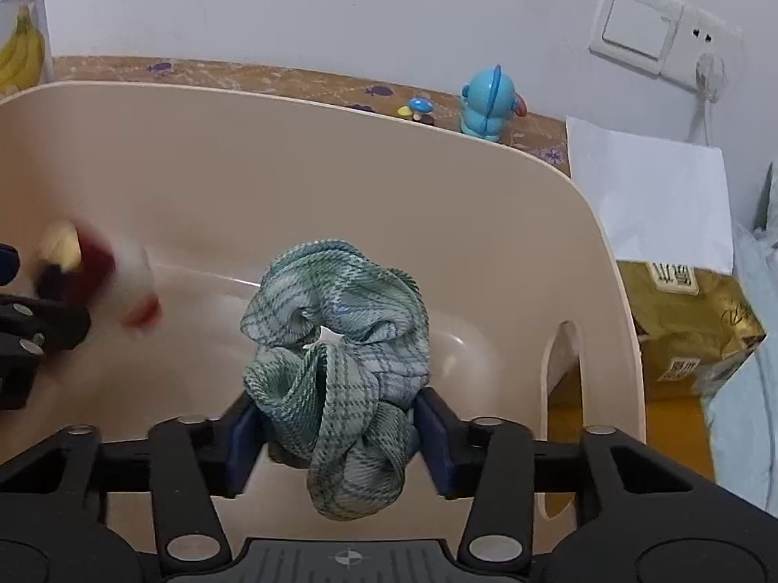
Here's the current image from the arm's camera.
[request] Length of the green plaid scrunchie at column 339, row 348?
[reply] About 7.3 centimetres.
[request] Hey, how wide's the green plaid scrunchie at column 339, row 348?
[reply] About 4.7 centimetres.
